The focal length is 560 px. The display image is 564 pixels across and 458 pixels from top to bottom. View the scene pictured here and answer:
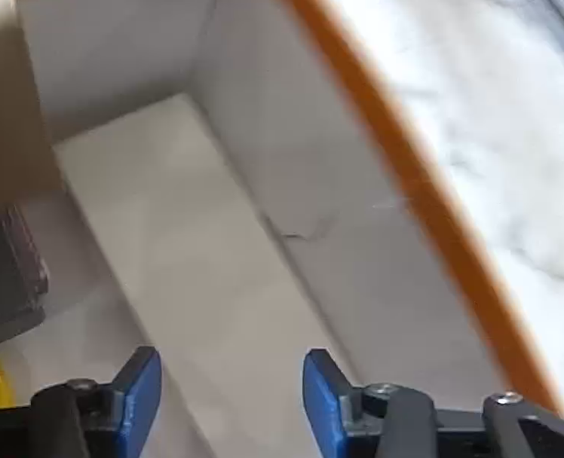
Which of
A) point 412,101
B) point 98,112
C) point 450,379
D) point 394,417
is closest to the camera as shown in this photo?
point 394,417

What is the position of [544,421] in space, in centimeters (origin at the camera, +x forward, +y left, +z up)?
(8.2, -4.4, -3.1)

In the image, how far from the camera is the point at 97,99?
251 mm

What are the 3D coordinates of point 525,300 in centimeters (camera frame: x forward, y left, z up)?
(31.8, -14.8, -4.3)

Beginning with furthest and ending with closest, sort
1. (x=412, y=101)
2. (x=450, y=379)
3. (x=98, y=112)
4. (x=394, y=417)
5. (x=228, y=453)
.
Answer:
(x=412, y=101), (x=98, y=112), (x=228, y=453), (x=450, y=379), (x=394, y=417)

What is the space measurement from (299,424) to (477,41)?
30.2 centimetres

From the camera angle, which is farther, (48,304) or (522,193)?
(522,193)

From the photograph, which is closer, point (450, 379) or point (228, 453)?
point (450, 379)

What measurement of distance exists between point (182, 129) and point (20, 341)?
0.413 feet

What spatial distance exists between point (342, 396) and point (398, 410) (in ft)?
0.04

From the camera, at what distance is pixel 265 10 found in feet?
0.70

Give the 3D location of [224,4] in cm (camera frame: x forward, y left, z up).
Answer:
(23.0, 2.4, 9.7)

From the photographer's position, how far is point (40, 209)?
0.23 m

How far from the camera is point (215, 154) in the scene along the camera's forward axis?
27.1 centimetres

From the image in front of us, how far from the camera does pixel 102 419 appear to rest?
9.2cm

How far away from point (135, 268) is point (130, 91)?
0.09 metres

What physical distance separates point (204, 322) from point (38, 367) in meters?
0.07

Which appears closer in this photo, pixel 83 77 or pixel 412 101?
pixel 83 77

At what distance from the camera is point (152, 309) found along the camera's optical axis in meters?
0.24

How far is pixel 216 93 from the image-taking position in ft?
0.86

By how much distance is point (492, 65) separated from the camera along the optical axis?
1.257 feet

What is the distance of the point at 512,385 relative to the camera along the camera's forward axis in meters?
0.17

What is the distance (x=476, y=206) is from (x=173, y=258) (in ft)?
0.61
